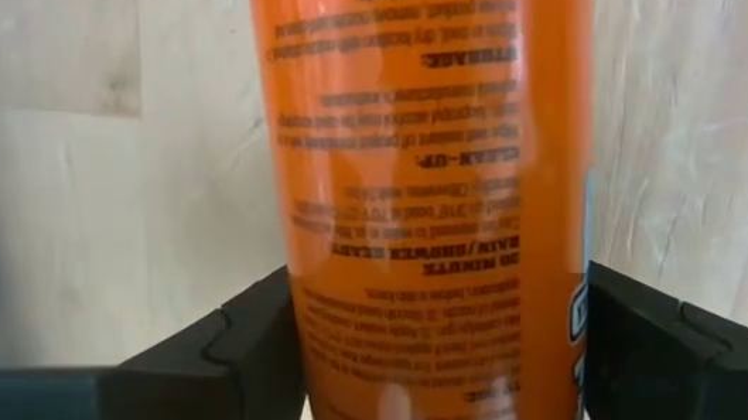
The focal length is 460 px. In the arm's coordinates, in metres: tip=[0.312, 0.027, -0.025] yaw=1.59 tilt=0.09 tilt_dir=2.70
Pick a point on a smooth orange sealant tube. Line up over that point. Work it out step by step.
Smooth orange sealant tube: at (423, 16)
Going straight down, the gripper lands at: (430, 261)
Offset right in the picture ≈ -0.008 m
Offset up in the picture ≈ 0.051 m
Picture right, in the arm's axes = (cos(yaw), sin(yaw)) = (cos(1.59), sin(1.59)) = (-0.019, 1.000)
Picture up, in the arm's axes = (-sin(yaw), cos(yaw)) = (-1.000, -0.019)
Move = offset right · picture right + offset up · picture up = -0.008 · (-0.019, 1.000) + 0.051 · (-1.000, -0.019) = (-0.051, -0.009) m
Goal = tip + move = (0.312, 0.027) + (-0.051, -0.009) = (0.261, 0.018) m
Length of the move = √((-0.051)² + (-0.009)²) = 0.052 m
Lined up already (within 0.02 m)? 0.052 ≥ 0.02, so no
